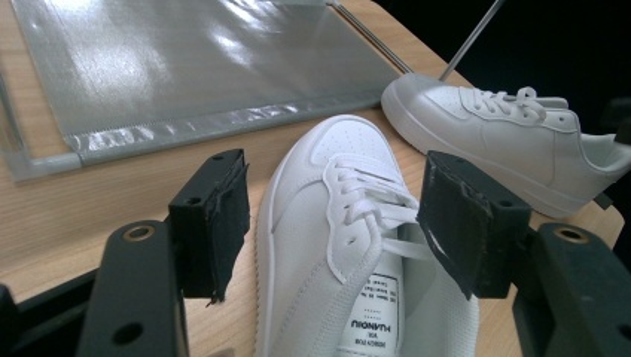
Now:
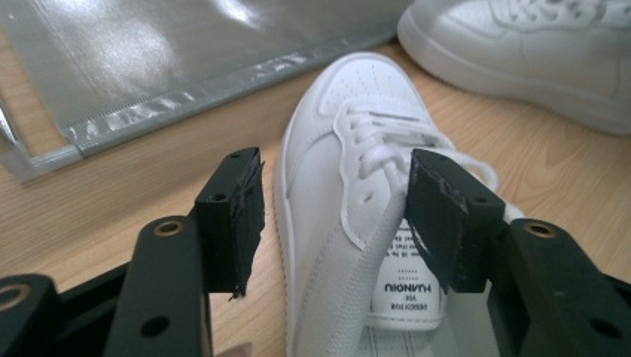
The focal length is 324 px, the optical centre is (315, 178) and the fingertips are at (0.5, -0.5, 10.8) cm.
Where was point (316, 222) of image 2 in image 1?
[300, 257]
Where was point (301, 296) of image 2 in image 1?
[280, 321]
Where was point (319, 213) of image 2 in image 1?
[303, 249]
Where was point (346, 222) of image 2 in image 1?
[330, 259]
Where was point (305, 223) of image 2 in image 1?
[289, 257]
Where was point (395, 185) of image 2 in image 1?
[374, 234]
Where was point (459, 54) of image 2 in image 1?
[431, 129]
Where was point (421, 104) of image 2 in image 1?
[397, 167]
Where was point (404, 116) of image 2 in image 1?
[382, 177]
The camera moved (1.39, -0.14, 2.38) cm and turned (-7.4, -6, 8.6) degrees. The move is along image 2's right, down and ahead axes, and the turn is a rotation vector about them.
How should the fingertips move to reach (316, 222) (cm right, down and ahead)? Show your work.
Match in image 1: (300, 257)
Lens distortion: small
Corrected for the turn = (300, 257) rotated by (7.4, 6, -8.6) degrees = (342, 213)
Parallax in x = 342 - 316 = 26 px
Pixels from centre = 342 - 315 = 27 px
Depth = (focal length * move right - pixels from centre * move ahead) / parallax = (324 * 1.39 - 27 * 2.38) / 26 = (450.36 - 64.26) / 26 = 386.1 / 26 = 14.9 cm
Right of the camera = (x - centre x) * depth / focal length = (316 - 315) * 14.9 / 324 = 0.0 cm
Down from the camera = (y - centre y) * depth / focal length = (222 - 178) * 14.9 / 324 = 2.0 cm
From the fingertips = (right, down, depth) - fingertips = (0.0, 2.0, 14.9) - (0.5, -0.5, 10.8) = (-0.5, 2.5, 4.1) cm
Is that point where the fingertips would close? no
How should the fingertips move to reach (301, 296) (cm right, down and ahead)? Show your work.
Match in image 1: (280, 321)
Lens distortion: small
Corrected for the turn = (280, 321) rotated by (7.4, 6, -8.6) degrees = (332, 274)
Parallax in x = 332 - 301 = 31 px
Pixels from centre = 332 - 315 = 17 px
Depth = (focal length * move right - pixels from centre * move ahead) / parallax = (324 * 1.39 - 17 * 2.38) / 31 = (450.36 - 40.46) / 31 = 409.9 / 31 = 13.2 cm
Right of the camera = (x - centre x) * depth / focal length = (301 - 315) * 13.2 / 324 = -0.6 cm
Down from the camera = (y - centre y) * depth / focal length = (296 - 178) * 13.2 / 324 = 4.8 cm
From the fingertips = (right, down, depth) - fingertips = (-0.6, 4.8, 13.2) - (0.5, -0.5, 10.8) = (-1.1, 5.3, 2.4) cm
Is that point where the fingertips would close? no
